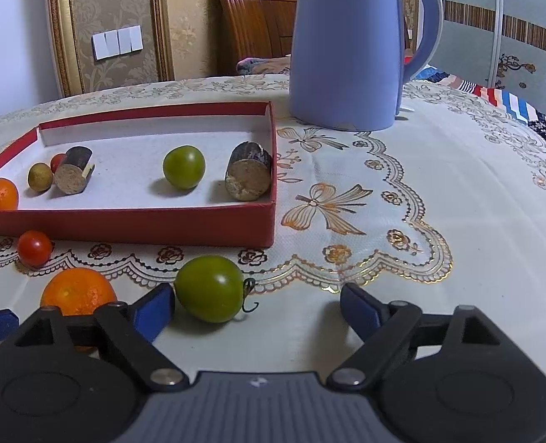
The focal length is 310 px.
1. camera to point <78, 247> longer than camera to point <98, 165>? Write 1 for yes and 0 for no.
0
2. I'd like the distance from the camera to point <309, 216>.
22.4 centimeters
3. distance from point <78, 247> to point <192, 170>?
10.6 centimeters
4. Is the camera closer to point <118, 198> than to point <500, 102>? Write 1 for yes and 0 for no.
1
